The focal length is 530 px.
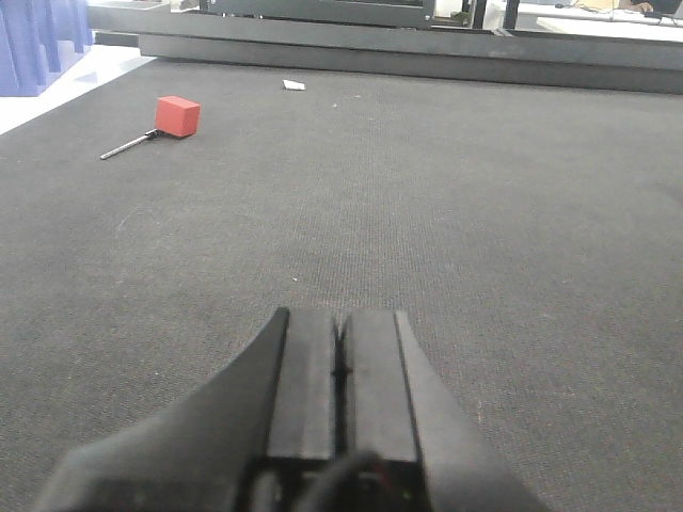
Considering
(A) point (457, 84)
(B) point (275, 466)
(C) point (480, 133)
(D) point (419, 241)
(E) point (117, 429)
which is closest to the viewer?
(B) point (275, 466)

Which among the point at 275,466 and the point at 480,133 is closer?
the point at 275,466

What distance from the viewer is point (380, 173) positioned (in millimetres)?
555

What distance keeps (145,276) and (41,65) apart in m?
0.637

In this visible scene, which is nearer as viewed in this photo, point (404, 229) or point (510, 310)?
point (510, 310)

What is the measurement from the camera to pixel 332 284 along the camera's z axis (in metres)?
0.357

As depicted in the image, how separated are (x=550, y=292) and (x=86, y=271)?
1.048 feet

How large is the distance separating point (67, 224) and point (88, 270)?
7.7cm

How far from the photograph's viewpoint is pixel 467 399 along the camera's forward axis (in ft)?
0.897

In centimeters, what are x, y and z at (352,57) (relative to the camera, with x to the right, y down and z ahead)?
(4.4, -34.4, 103.5)

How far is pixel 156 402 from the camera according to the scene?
0.875ft

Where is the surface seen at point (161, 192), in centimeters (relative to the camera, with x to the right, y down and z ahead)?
(-15.2, -3.6, 47.7)

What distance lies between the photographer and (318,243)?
41.0 centimetres

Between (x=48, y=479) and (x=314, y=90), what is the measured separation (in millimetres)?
726

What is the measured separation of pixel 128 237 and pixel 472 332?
0.852ft

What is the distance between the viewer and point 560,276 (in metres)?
0.391

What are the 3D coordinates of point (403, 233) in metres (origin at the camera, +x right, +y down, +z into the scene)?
(0.061, 0.000, 0.438)

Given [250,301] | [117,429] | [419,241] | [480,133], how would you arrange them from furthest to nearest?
[480,133] → [419,241] → [250,301] → [117,429]

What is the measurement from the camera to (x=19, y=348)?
29.0 cm

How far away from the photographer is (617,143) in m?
0.684

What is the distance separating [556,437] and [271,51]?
0.932 meters

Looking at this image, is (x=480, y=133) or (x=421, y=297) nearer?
(x=421, y=297)

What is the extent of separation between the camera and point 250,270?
36.9 centimetres
